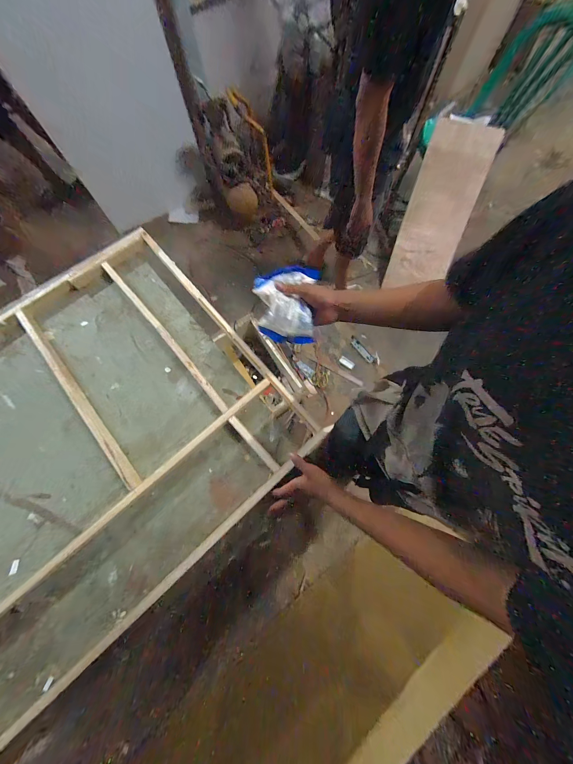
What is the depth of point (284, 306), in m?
0.484
